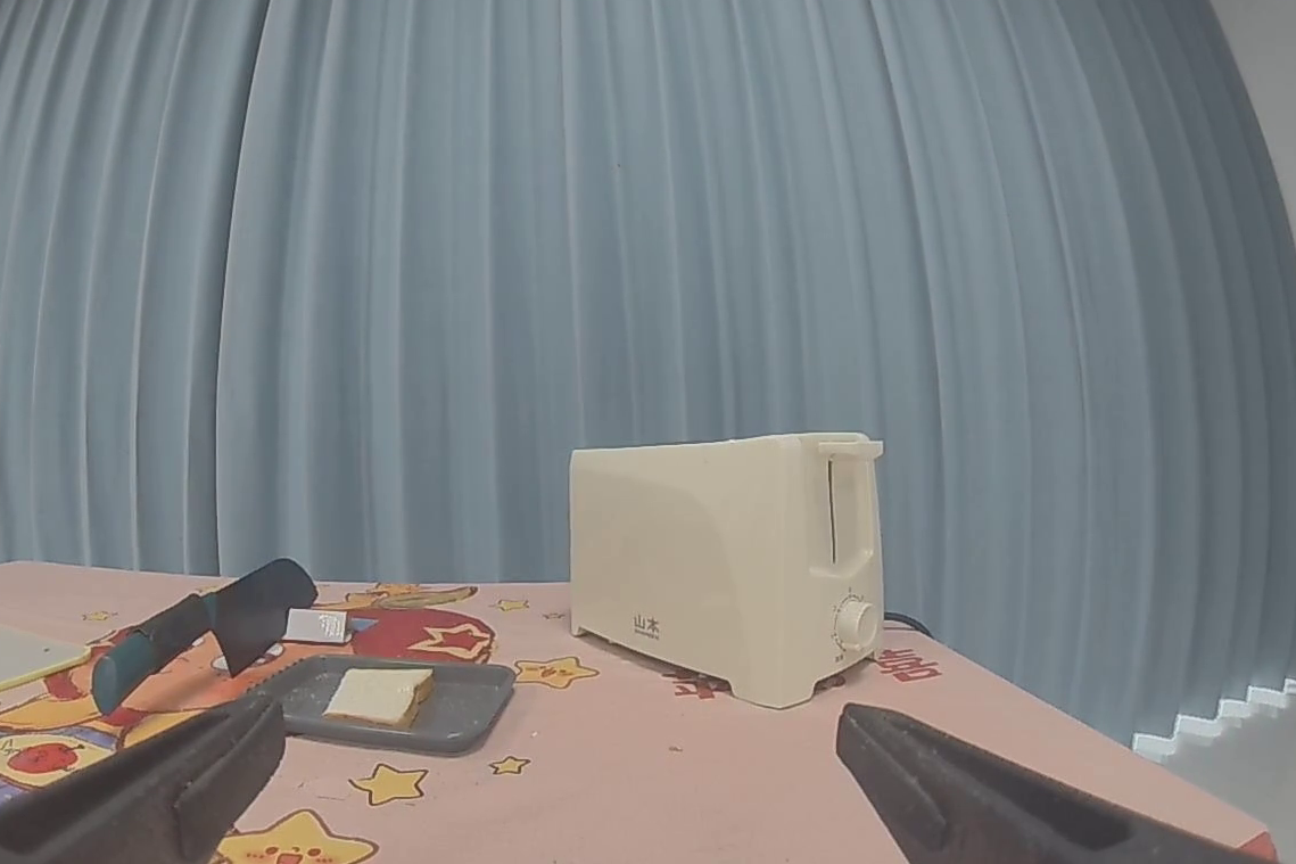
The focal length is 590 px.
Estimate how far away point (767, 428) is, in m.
1.195
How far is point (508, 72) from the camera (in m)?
1.279
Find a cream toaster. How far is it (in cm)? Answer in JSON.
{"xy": [736, 562], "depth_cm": 34.3}
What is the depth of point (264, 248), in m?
1.268
